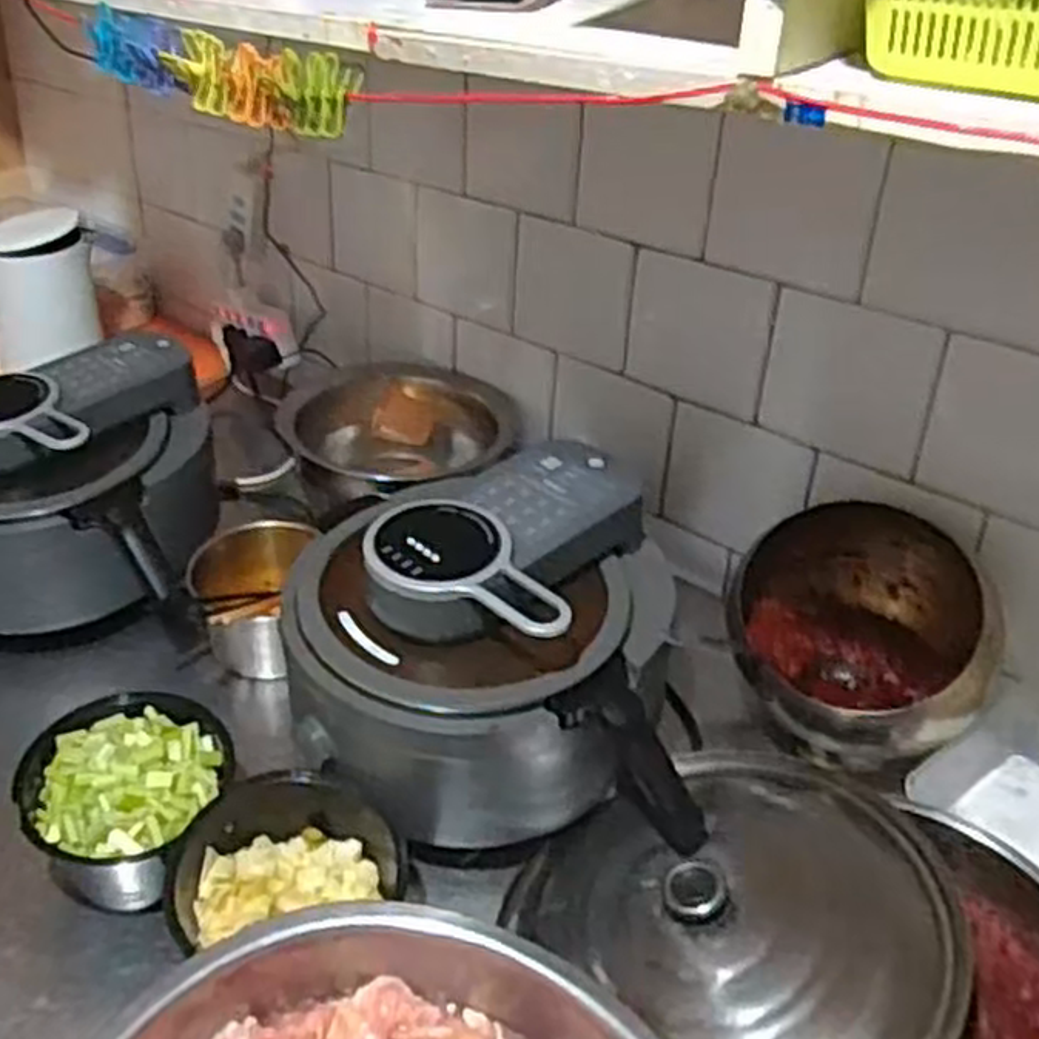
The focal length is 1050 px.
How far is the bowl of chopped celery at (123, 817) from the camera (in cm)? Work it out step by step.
Endpoints: (181, 695), (66, 893)
True span ≈ 18.8 cm
Span in pixels = sqrt((181 - 66)^2 + (893 - 695)^2) = 229 px
Depth = focal length * true span / span in pixels = 1050 * 18.8 / 229 = 86.2 cm
